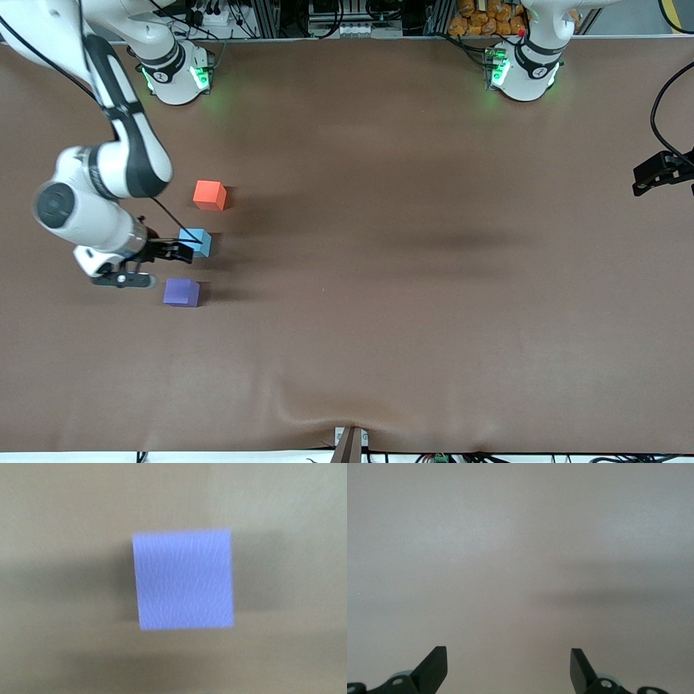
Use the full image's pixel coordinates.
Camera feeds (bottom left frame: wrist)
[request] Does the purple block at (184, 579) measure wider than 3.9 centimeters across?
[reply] yes
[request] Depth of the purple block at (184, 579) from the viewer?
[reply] Looking through the camera, the purple block at (184, 579) is about 22.0 centimeters away.
